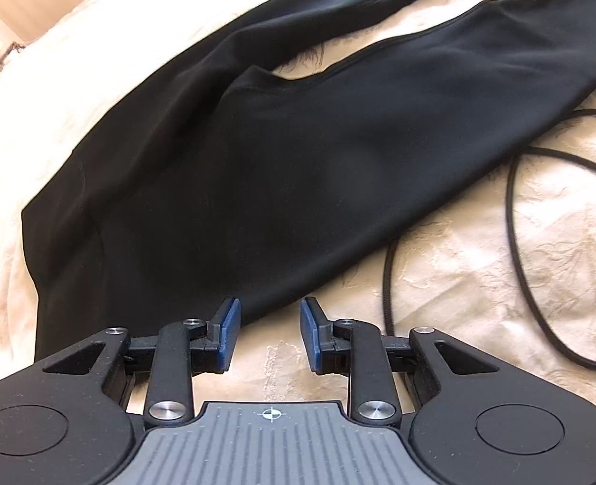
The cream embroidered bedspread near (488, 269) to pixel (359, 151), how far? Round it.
It's about 9 cm.

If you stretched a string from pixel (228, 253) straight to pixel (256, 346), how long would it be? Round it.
Around 6 cm, point to point.

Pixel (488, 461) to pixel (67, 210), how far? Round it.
Straight line: 35 cm.

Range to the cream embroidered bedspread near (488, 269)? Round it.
13 cm.

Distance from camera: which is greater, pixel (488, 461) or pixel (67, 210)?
Pixel (67, 210), by depth.

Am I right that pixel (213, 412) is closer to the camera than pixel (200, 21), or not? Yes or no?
Yes.

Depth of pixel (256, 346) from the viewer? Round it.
Maybe 16 cm.

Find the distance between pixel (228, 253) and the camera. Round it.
About 19 cm.

